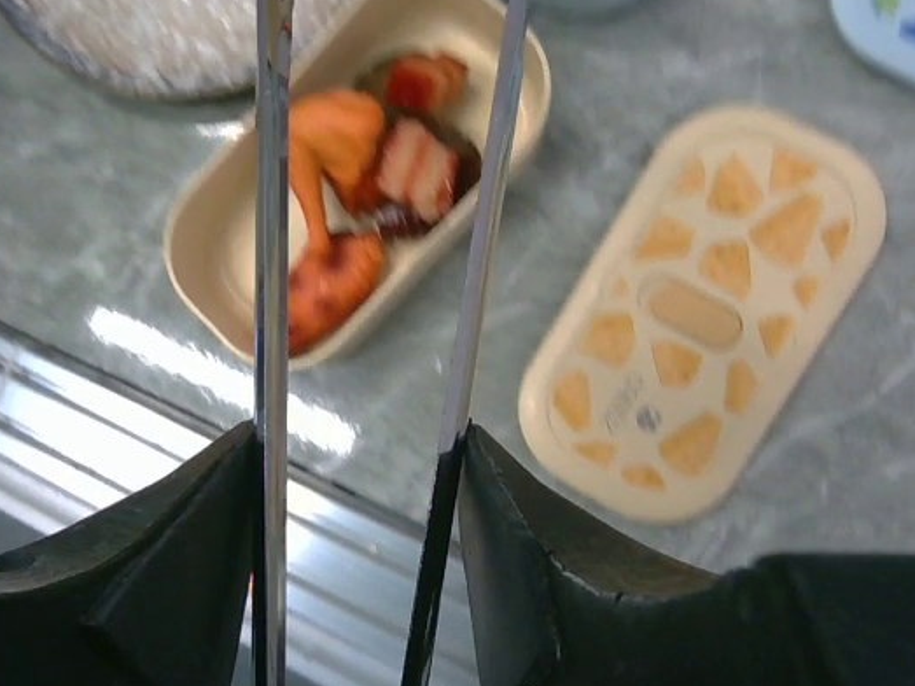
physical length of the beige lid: 0.188 metres.
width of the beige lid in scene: 0.102 metres.
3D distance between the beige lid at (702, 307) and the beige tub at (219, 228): 0.231 metres.
